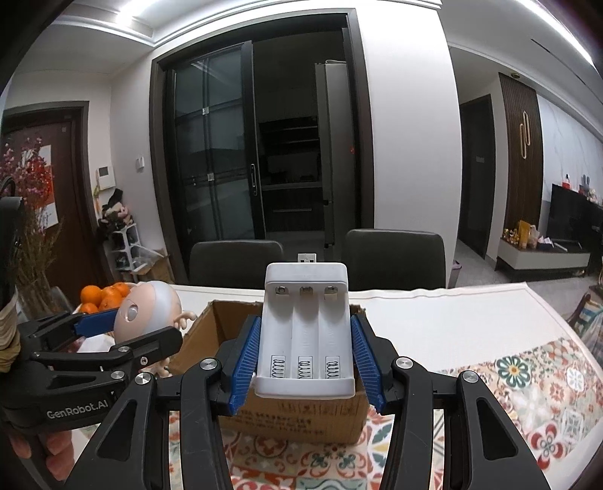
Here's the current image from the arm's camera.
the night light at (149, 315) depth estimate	0.127m
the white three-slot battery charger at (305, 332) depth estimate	0.115m
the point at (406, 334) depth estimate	0.448m
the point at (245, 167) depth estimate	1.440m
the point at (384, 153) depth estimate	1.186m
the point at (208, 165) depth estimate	1.459m
